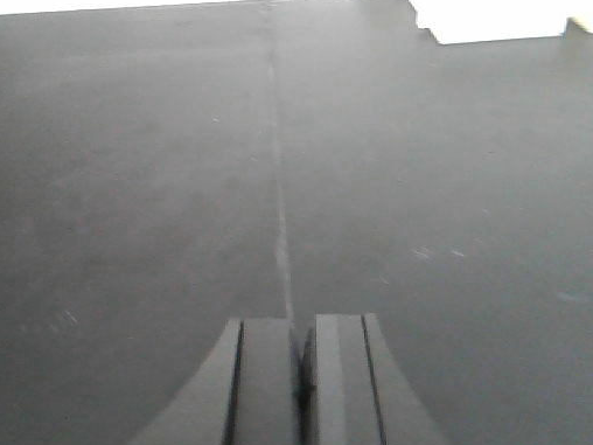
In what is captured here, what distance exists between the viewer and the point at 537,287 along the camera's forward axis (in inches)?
12.47

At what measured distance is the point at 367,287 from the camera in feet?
1.062

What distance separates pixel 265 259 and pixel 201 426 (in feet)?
0.872

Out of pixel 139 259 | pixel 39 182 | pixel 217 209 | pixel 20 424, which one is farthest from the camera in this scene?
pixel 39 182

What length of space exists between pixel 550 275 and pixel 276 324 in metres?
0.259

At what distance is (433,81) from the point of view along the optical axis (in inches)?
21.02

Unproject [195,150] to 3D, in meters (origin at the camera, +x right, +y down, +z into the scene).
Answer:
(-0.080, -0.057, 0.455)

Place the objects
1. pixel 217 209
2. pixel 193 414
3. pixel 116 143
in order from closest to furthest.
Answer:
pixel 193 414 < pixel 217 209 < pixel 116 143

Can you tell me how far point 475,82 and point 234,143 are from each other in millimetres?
234

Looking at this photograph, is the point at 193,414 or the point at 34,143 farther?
the point at 34,143

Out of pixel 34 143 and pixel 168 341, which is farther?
pixel 34 143

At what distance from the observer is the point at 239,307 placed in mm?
316

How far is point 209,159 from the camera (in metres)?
0.443

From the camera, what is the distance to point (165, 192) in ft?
1.345

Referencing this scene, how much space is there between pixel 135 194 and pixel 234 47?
0.931ft

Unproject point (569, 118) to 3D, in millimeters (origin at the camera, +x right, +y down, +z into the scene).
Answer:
(220, -84, 464)

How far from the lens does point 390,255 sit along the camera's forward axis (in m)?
0.345

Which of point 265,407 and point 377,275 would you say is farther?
point 377,275

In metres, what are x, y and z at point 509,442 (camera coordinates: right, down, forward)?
(0.091, 0.093, 0.248)

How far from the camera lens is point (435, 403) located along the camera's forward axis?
26.4 cm

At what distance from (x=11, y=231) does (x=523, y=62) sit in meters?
0.471

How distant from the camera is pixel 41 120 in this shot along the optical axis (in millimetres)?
507

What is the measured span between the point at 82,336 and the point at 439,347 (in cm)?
18.5
